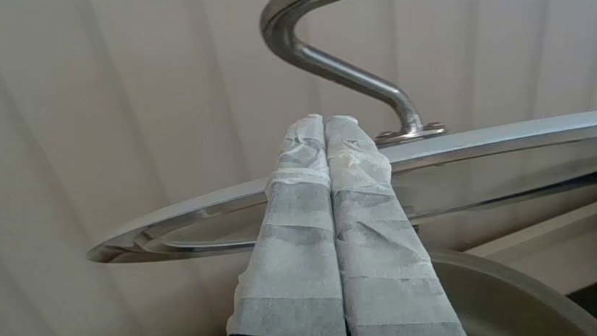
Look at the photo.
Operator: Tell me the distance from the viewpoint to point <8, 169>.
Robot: Seen from the camera, point <8, 169> lies at a depth of 36.5 cm.
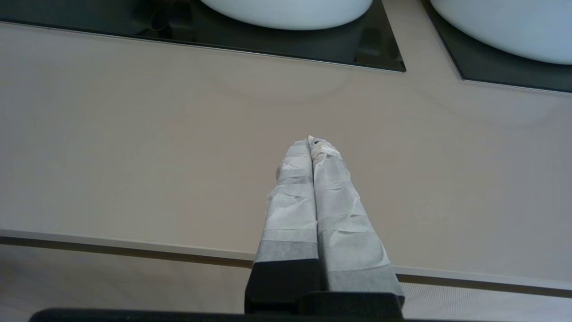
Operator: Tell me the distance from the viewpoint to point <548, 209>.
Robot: Seen from the camera, point <548, 209> lies at a depth of 27.3 cm.
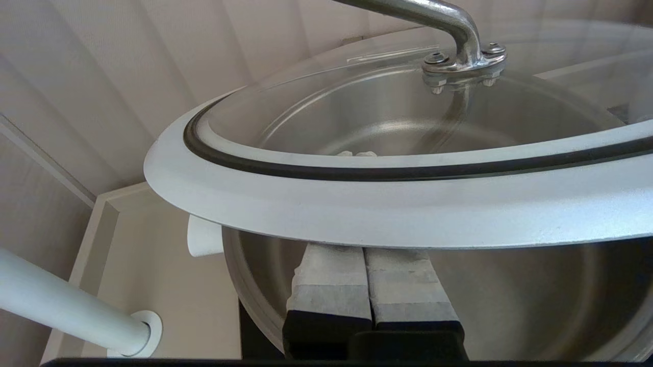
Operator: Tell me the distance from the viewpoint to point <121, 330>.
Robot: Seen from the camera, point <121, 330> lies at a depth of 31.3 cm.
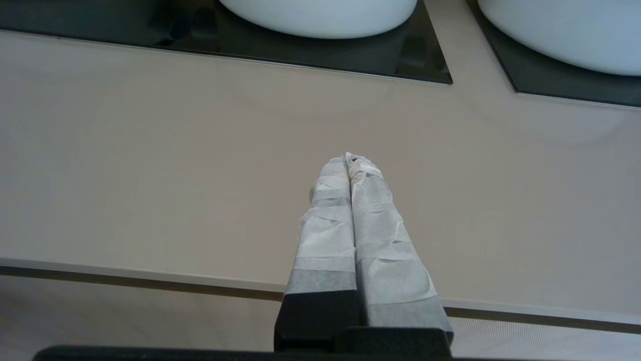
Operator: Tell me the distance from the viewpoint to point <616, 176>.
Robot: Seen from the camera, point <616, 176> lies at a depth of 32.1 cm.
